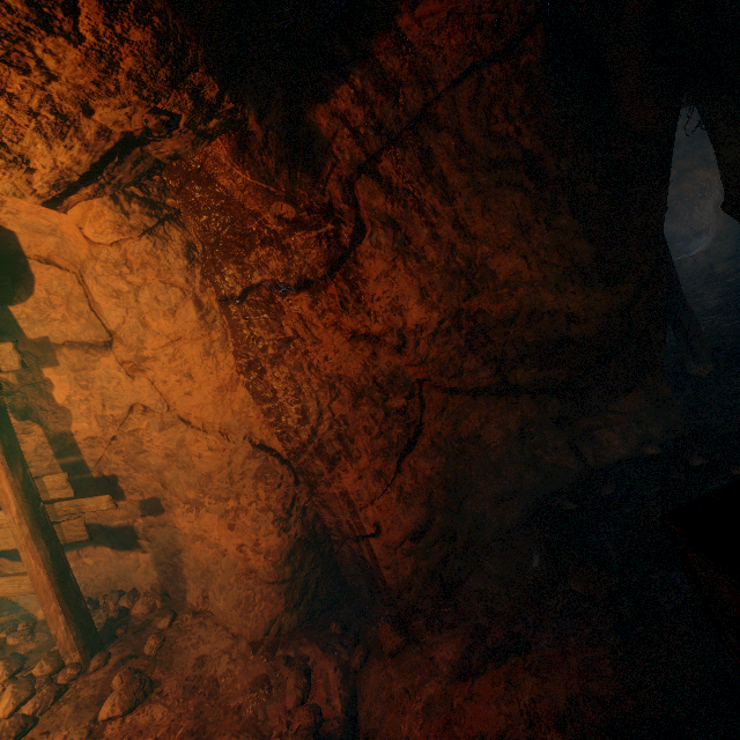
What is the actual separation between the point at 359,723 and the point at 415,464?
2.13 meters

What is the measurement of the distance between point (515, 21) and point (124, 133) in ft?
8.31

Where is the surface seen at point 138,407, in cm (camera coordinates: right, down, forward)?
(-235, 38, 375)

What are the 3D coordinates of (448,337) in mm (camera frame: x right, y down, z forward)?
(714, -302, 3387)

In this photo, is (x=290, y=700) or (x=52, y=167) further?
(x=290, y=700)

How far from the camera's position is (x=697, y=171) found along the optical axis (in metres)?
8.73

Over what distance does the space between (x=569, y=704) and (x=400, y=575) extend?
1.50m

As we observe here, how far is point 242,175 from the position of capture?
2.67m

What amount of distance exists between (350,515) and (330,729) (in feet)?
5.24

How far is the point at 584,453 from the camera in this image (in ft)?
13.3

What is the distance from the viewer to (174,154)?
8.70 ft

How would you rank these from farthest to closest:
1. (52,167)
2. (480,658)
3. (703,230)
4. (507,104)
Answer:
(703,230) → (480,658) → (507,104) → (52,167)

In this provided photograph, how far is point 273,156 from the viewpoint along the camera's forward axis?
2695 millimetres

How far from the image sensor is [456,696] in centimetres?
275

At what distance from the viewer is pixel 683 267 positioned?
26.4ft

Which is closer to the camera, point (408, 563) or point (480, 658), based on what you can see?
point (480, 658)

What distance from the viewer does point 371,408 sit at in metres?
3.55

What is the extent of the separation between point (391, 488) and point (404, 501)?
6.7 inches

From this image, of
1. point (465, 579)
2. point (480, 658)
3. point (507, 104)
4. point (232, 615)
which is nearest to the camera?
point (507, 104)

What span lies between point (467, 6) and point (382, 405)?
9.63 feet

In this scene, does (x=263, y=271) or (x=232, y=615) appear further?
(x=232, y=615)

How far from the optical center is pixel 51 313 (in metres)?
3.51

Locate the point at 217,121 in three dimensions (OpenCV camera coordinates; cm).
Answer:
(-97, -157, 235)
